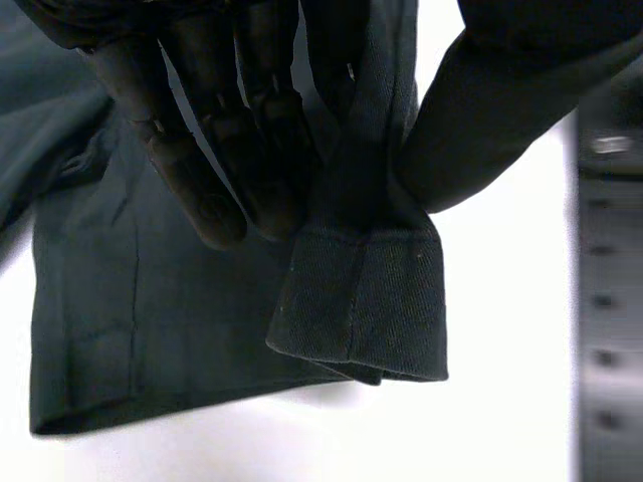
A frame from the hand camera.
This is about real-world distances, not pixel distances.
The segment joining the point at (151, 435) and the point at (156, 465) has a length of 1.9 centimeters.
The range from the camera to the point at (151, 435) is 25.3 centimeters.
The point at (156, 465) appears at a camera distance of 24.9 centimeters.
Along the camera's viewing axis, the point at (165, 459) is 25.0 centimeters out.
